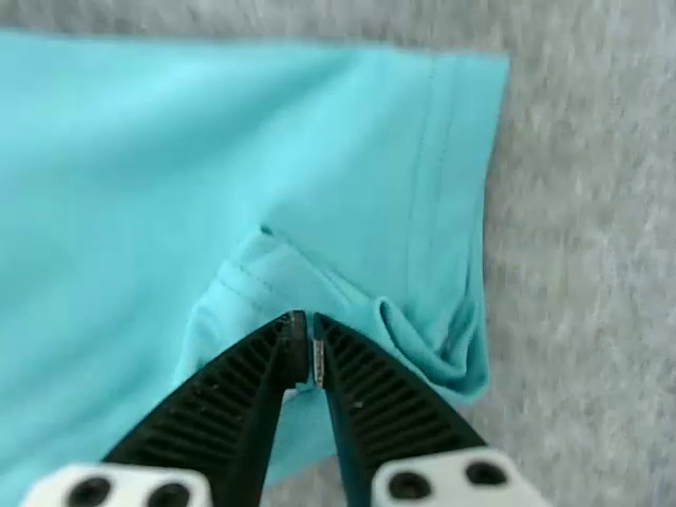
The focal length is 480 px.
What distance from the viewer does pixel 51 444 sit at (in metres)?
0.148

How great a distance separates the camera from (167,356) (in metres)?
0.153

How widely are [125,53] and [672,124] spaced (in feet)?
0.654

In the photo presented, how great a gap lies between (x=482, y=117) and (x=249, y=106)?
0.244 feet

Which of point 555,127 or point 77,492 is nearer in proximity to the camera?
point 77,492

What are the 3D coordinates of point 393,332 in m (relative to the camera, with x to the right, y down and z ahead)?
(0.021, 0.026, 0.147)

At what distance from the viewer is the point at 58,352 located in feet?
0.479

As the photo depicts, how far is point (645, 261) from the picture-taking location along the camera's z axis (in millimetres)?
195

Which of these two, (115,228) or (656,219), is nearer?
(115,228)

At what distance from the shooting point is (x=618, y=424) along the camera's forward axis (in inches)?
8.12

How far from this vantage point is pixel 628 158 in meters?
0.186

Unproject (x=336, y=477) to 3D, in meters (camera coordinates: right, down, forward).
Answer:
(0.004, 0.085, 0.179)

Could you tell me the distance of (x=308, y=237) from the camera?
0.149 m

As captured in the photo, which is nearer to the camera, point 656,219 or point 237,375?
point 237,375

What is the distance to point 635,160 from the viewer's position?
0.611ft

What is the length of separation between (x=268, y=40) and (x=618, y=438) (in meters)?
0.214

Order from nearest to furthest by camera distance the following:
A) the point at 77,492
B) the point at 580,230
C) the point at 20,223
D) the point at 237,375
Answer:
the point at 77,492 → the point at 237,375 → the point at 20,223 → the point at 580,230

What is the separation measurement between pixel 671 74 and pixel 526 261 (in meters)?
0.091

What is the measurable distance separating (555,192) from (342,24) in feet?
0.326

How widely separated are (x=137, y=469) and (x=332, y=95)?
114 millimetres

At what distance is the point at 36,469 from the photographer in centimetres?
14.8

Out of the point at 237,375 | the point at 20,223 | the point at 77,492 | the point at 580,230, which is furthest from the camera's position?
the point at 580,230

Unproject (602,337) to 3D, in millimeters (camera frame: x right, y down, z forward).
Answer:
(113, 37, 197)
